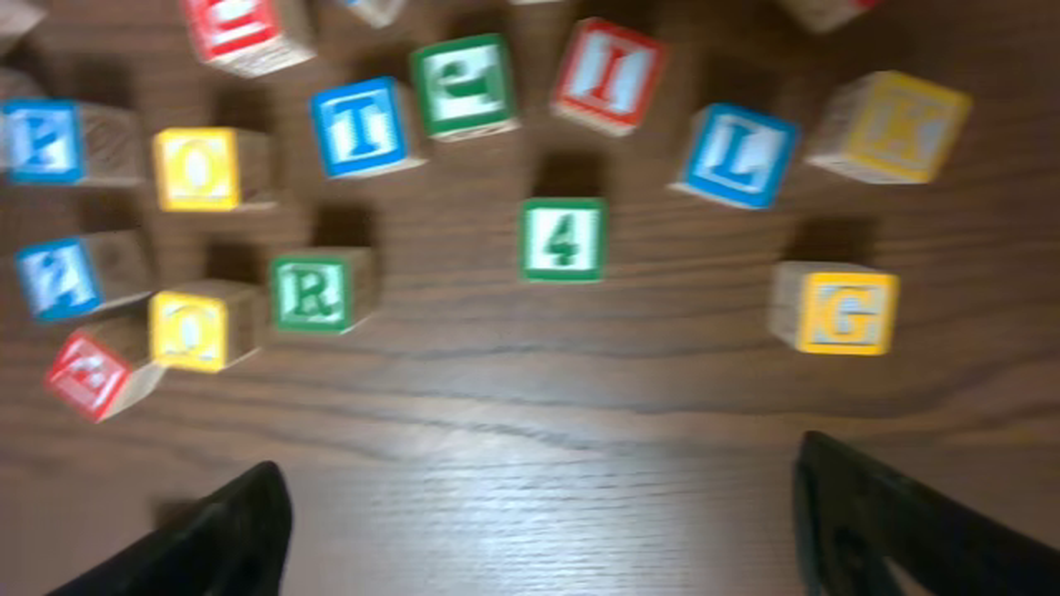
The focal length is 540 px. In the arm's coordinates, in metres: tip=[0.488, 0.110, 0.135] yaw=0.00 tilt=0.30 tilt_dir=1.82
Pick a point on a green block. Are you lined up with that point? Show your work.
Green block: pixel (461, 68)
Where the gripper would land: (550, 330)
Gap right in the image ≈ -0.031 m
Gap up in the image ≈ 0.099 m
Image right, in the arm's axes = (cos(yaw), sin(yaw)) = (cos(0.00), sin(0.00)) = (1.000, 0.000)
Image up, in the arm's axes = (-sin(yaw), cos(yaw)) = (0.000, 1.000)
Move = gap right * image right + gap up * image up = -0.031 * (1.000, 0.000) + 0.099 * (0.000, 1.000) = (-0.031, 0.099) m
Target = tip + move = (0.488, 0.110) + (-0.031, 0.099) = (0.457, 0.209) m
Length of the move = sqrt((-0.031)^2 + 0.099^2) = 0.104 m
Lined up (within 0.02 m)? 0.104 >= 0.02, so no
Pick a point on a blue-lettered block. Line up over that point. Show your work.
Blue-lettered block: pixel (746, 141)
Where the gripper would land: (550, 330)
Gap right in the image ≈ 0.068 m
Gap up in the image ≈ 0.075 m
Image right, in the arm's axes = (cos(yaw), sin(yaw)) = (cos(0.00), sin(0.00)) = (1.000, 0.000)
Image up, in the arm's axes = (-sin(yaw), cos(yaw)) = (0.000, 1.000)
Move = gap right * image right + gap up * image up = 0.068 * (1.000, 0.000) + 0.075 * (0.000, 1.000) = (0.068, 0.075) m
Target = tip + move = (0.488, 0.110) + (0.068, 0.075) = (0.556, 0.185) m
Length of the move = sqrt(0.068^2 + 0.075^2) = 0.101 m
Lined up already (within 0.02 m)? 0.101 >= 0.02, so no
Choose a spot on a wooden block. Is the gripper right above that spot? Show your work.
Wooden block: pixel (833, 303)
Where the gripper would land: (550, 330)
Gap right in the image ≈ 0.103 m
Gap up in the image ≈ 0.018 m
Image right, in the arm's axes = (cos(yaw), sin(yaw)) = (cos(0.00), sin(0.00)) = (1.000, 0.000)
Image up, in the arm's axes = (-sin(yaw), cos(yaw)) = (0.000, 1.000)
Move = gap right * image right + gap up * image up = 0.103 * (1.000, 0.000) + 0.018 * (0.000, 1.000) = (0.103, 0.018) m
Target = tip + move = (0.488, 0.110) + (0.103, 0.018) = (0.591, 0.128) m
Length of the move = sqrt(0.103^2 + 0.018^2) = 0.105 m
Lined up (within 0.02 m)? 0.105 >= 0.02, so no
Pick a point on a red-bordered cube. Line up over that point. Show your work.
Red-bordered cube: pixel (613, 63)
Where the gripper would land: (550, 330)
Gap right in the image ≈ 0.022 m
Gap up in the image ≈ 0.100 m
Image right, in the arm's axes = (cos(yaw), sin(yaw)) = (cos(0.00), sin(0.00)) = (1.000, 0.000)
Image up, in the arm's axes = (-sin(yaw), cos(yaw)) = (0.000, 1.000)
Move = gap right * image right + gap up * image up = 0.022 * (1.000, 0.000) + 0.100 * (0.000, 1.000) = (0.022, 0.100) m
Target = tip + move = (0.488, 0.110) + (0.022, 0.100) = (0.510, 0.210) m
Length of the move = sqrt(0.022^2 + 0.100^2) = 0.102 m
Lined up already (within 0.02 m)? 0.102 >= 0.02, so no
